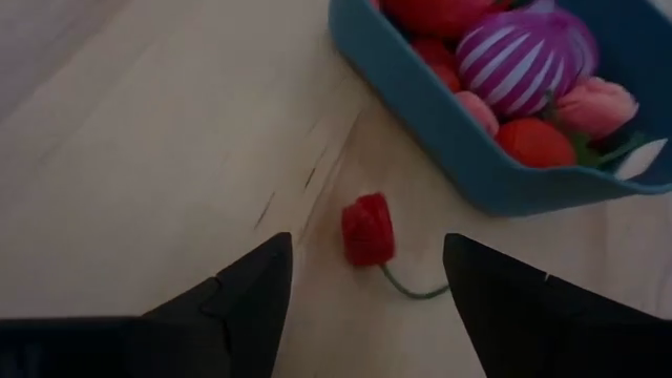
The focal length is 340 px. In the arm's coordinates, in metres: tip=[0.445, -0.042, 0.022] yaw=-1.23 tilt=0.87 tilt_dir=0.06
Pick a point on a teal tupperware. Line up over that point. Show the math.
Teal tupperware: at (461, 158)
Going straight down, the gripper lands at: (359, 260)
Gap right in the picture ≈ 0.038 m
Gap up in the picture ≈ 0.039 m
Picture right, in the arm's axes = (cos(yaw), sin(yaw)) = (cos(-1.23), sin(-1.23)) = (0.334, -0.942)
Picture up, in the arm's axes = (-sin(yaw), cos(yaw)) = (0.942, 0.334)
Move = gap right * picture right + gap up * picture up = 0.038 * (0.334, -0.942) + 0.039 * (0.942, 0.334) = (0.049, -0.023) m
Goal = tip + move = (0.445, -0.042) + (0.049, -0.023) = (0.494, -0.065) m
Distance to move = sqrt(0.049^2 + (-0.023)^2) = 0.054 m
Lined up already (within 0.02 m)? 0.054 >= 0.02, so no
